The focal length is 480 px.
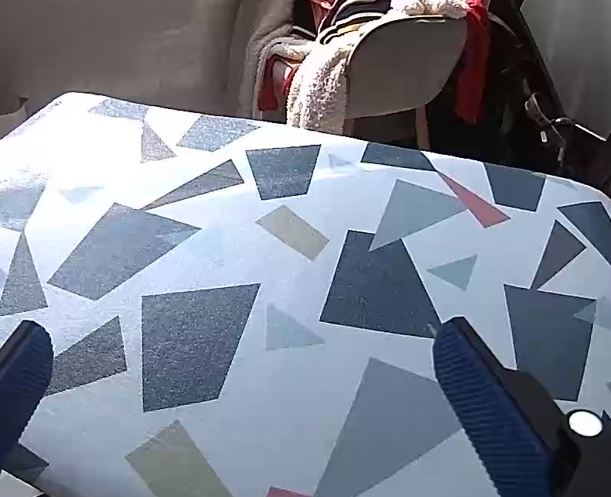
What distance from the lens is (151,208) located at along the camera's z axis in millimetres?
534

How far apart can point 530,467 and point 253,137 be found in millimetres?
652

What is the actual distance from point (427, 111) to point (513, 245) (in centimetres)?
81.4

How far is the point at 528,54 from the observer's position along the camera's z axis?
1123mm

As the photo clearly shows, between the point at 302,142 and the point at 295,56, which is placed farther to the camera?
the point at 295,56

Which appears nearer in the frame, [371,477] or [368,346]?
[371,477]

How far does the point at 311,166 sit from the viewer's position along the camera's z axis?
63.4 cm

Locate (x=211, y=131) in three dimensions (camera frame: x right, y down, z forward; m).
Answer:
(-0.140, -0.174, 0.689)

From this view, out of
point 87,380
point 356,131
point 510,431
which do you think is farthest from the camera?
point 356,131

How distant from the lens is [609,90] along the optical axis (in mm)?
1154

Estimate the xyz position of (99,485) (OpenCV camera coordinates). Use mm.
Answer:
(-139, 174, 288)

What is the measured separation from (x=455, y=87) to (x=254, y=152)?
72.9cm

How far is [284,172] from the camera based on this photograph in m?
0.617

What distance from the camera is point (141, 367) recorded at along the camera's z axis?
1.214 feet

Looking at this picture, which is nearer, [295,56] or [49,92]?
[295,56]

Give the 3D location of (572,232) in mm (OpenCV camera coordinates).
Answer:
(353, -11, 557)

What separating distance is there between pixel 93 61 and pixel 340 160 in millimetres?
933

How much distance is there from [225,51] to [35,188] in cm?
96.2

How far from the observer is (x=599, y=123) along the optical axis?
1.229 metres

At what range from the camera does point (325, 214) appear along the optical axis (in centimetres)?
55.3

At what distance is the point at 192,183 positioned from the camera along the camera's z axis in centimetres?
57.9

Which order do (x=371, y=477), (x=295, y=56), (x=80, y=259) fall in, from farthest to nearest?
1. (x=295, y=56)
2. (x=80, y=259)
3. (x=371, y=477)

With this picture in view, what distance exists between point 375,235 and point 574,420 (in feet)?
1.497
